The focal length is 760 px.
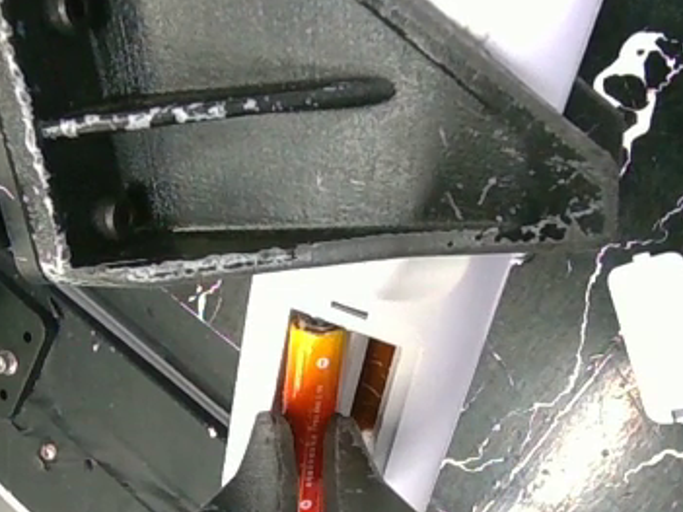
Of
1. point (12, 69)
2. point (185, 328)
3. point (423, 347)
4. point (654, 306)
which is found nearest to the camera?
point (12, 69)

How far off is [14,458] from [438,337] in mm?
368

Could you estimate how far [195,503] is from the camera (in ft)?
1.226

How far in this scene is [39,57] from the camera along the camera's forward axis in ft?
0.349

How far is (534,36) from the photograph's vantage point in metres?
0.110

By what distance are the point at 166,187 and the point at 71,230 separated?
0.053ft

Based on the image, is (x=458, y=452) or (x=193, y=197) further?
(x=458, y=452)

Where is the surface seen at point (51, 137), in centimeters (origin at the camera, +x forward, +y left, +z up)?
(10.7, 4.0, 1.6)

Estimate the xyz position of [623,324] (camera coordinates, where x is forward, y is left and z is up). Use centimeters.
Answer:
(28.8, -10.6, -2.6)

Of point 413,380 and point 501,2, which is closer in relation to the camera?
point 501,2

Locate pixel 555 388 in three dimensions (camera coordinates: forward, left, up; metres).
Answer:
(0.302, -0.085, -0.053)

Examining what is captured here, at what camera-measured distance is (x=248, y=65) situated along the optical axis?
110mm

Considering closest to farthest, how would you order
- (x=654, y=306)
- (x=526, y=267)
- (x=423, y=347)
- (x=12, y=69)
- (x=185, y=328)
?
(x=12, y=69) < (x=423, y=347) < (x=654, y=306) < (x=526, y=267) < (x=185, y=328)

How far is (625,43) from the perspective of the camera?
28.6 cm

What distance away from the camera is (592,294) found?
29.5 cm

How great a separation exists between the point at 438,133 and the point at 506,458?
235mm

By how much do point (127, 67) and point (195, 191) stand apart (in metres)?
0.021

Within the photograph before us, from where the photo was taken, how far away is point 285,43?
108mm

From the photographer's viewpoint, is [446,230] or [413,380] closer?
[446,230]

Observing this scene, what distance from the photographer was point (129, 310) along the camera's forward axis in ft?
1.282

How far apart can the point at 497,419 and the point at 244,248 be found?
0.225m

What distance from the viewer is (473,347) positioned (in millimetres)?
134

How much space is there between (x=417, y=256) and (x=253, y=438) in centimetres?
4.4
